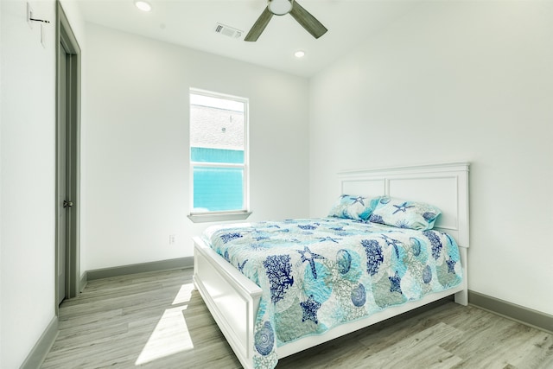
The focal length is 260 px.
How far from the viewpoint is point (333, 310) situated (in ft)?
4.97

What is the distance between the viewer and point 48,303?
5.65ft

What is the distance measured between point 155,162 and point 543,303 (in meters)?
3.89

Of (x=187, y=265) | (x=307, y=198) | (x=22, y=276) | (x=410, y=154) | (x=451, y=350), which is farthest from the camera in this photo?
(x=307, y=198)

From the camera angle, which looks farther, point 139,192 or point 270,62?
point 270,62

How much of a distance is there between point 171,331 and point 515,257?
268 cm

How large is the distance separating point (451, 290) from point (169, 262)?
9.95 feet

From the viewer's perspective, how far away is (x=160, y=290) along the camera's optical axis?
2.58 m

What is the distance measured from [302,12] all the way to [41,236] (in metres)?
2.56

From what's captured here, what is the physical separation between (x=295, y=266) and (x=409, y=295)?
102 centimetres

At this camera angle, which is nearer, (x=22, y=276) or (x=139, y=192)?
(x=22, y=276)

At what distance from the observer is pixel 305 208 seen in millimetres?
4340

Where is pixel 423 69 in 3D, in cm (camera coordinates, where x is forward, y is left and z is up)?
(266, -153, 119)

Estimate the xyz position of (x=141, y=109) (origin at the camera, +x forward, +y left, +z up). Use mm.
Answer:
(3141, 1657, 921)

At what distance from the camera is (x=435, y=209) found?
237 cm

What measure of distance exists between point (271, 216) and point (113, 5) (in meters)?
3.15

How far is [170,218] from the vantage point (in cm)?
329

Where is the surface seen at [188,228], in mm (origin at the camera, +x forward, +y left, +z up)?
(3395, 1162, -584)

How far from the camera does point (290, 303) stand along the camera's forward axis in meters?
1.39

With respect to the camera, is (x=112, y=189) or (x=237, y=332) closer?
(x=237, y=332)

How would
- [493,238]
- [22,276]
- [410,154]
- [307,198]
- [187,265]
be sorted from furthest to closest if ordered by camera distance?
1. [307,198]
2. [187,265]
3. [410,154]
4. [493,238]
5. [22,276]

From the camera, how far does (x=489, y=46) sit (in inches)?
85.0

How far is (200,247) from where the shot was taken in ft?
7.52
